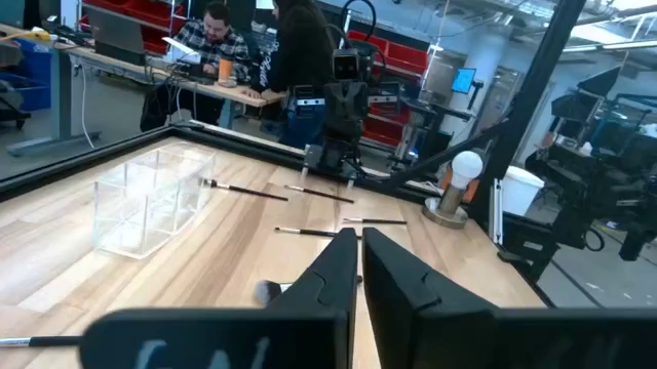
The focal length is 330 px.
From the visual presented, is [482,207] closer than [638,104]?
Yes

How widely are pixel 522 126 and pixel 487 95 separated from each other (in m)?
3.64

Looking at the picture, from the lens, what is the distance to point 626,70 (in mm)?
3821

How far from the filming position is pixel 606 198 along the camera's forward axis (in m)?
0.72

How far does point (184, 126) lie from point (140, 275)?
0.51 metres

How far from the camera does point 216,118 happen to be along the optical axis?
7.260ft

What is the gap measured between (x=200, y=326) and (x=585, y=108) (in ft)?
16.17

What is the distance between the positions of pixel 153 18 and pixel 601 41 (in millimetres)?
5055

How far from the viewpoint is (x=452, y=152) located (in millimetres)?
720

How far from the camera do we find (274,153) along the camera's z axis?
30.54 inches

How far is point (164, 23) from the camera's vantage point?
3441 mm

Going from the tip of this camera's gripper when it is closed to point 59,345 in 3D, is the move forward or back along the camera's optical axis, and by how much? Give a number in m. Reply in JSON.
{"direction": "forward", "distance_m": 0.131}

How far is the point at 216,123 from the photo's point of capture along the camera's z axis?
223.4cm

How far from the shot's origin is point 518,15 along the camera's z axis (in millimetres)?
3825

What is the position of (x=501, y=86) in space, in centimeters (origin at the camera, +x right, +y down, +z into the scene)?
(205.7, -122.0, 399.0)

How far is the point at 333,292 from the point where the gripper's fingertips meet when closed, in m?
0.05

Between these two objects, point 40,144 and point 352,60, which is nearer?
point 352,60

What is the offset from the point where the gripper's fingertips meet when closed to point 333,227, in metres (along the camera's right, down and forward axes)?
(-0.007, 0.045, 0.428)

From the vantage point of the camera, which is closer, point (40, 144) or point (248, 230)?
point (248, 230)

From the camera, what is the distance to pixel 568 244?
786 millimetres

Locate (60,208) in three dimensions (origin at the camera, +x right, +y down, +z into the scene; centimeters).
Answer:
(-32.1, 2.5, 38.9)

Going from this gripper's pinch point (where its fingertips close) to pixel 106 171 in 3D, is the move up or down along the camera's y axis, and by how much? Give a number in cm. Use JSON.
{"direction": "up", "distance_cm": 4.3}

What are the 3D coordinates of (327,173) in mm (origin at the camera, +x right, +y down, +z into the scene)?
(-7, -30, 736)

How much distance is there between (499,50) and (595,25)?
1.14 metres

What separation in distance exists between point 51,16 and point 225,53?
3.302 feet

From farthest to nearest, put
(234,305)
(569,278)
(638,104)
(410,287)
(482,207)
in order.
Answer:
(638,104), (569,278), (482,207), (234,305), (410,287)

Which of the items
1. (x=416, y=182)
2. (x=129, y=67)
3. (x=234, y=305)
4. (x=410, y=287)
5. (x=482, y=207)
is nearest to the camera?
(x=410, y=287)
